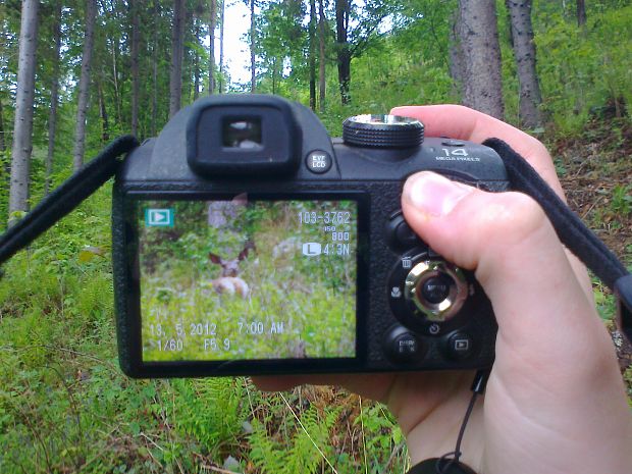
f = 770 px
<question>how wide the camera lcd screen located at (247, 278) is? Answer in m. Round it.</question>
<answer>Close to 0.06 m.</answer>
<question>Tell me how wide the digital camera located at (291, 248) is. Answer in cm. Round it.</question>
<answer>10 cm, roughly.</answer>
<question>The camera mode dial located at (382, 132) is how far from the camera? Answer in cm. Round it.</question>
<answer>Its depth is about 23 cm.</answer>
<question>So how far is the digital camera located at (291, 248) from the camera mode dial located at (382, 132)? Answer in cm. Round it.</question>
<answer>It comes to 4 cm.</answer>
